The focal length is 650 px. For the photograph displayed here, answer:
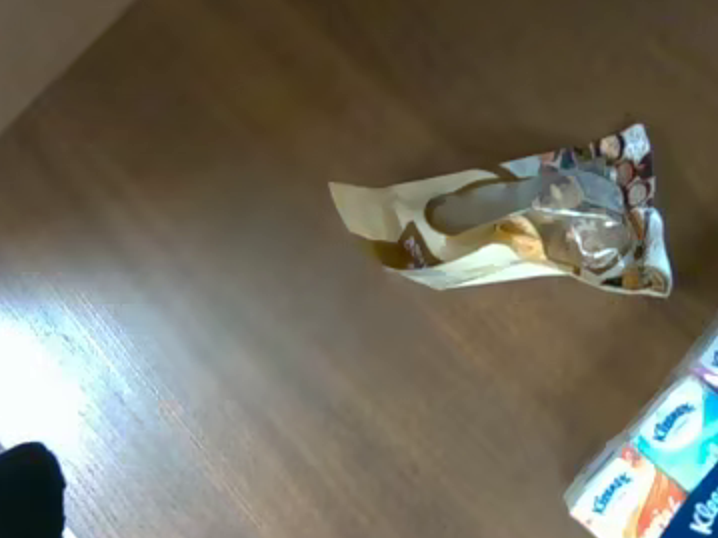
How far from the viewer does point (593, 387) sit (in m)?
0.42

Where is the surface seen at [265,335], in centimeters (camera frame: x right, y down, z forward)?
(-6.4, 4.6, 47.3)

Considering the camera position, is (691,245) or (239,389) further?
(239,389)

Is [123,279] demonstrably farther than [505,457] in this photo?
Yes

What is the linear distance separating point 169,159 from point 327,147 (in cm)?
12.2

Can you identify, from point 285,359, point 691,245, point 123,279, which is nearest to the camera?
point 691,245

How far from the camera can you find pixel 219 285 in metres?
0.49

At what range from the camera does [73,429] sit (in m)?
0.49

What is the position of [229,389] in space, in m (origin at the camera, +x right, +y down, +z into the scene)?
(-0.089, 0.084, 0.473)

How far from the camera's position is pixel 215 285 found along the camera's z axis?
1.598 ft

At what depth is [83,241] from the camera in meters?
0.52

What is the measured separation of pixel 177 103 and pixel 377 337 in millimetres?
239

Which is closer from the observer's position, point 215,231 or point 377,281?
point 377,281

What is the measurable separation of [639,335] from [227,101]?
1.136 feet

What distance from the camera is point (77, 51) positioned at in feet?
1.76

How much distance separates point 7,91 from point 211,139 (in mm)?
156

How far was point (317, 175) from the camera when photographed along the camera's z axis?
48.3 centimetres

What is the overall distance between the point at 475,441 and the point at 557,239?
14.6 centimetres

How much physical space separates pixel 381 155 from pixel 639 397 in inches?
9.65

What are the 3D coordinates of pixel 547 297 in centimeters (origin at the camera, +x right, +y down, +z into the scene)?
(12.8, 1.9, 43.2)

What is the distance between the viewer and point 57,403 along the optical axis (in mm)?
501

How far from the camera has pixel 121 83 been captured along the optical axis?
53.0cm

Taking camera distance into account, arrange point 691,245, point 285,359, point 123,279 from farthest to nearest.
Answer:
point 123,279
point 285,359
point 691,245
